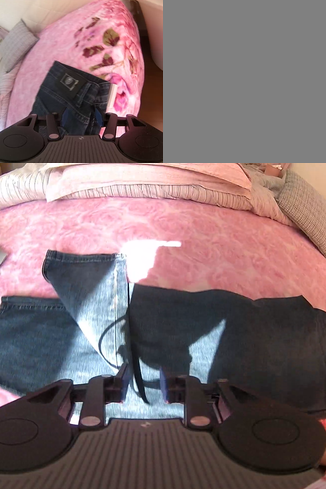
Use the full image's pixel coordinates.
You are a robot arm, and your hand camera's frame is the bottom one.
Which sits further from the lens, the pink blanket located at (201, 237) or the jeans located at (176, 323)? pink blanket
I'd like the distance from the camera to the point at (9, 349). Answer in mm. 216
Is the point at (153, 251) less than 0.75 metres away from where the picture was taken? Yep
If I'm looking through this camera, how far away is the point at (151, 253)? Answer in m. 0.389
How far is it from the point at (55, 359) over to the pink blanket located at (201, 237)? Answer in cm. 44.7
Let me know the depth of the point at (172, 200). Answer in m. 0.559
